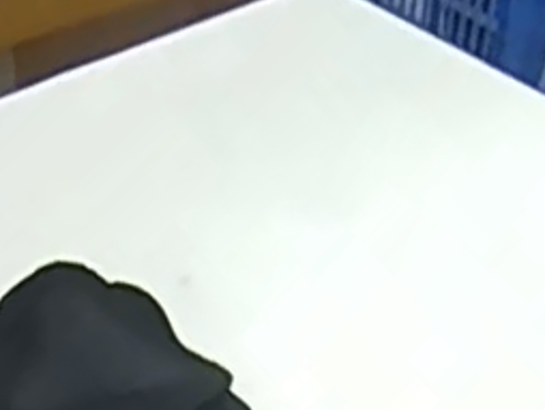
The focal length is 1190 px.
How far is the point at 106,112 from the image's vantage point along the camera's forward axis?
0.679 meters

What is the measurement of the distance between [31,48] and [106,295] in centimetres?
35.5

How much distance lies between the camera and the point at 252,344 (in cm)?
52.9

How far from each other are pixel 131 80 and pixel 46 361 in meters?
0.255

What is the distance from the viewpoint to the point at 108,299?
521 millimetres

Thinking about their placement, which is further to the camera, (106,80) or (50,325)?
(106,80)

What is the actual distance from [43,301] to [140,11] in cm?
40.5

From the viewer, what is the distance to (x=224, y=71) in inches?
28.41

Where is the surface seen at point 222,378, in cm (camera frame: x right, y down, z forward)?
(-2.0, 7.0, 47.9)

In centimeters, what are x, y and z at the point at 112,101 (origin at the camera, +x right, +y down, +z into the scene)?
(-9.2, -6.0, 68.5)

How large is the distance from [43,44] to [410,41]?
260 millimetres

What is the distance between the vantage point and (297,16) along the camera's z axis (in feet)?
2.467

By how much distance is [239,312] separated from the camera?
55.1cm

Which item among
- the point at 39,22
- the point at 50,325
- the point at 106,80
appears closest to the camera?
the point at 50,325

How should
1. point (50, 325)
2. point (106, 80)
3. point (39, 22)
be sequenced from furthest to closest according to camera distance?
1. point (39, 22)
2. point (106, 80)
3. point (50, 325)

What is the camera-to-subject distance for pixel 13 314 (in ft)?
1.649

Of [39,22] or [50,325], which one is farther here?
[39,22]

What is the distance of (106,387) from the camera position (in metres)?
0.475

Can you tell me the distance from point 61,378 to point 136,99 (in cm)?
25.0

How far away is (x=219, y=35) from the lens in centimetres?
73.6

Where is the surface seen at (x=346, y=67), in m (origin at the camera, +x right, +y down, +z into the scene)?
(0.045, -0.084, 0.743)

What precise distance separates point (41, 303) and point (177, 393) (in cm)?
7.9
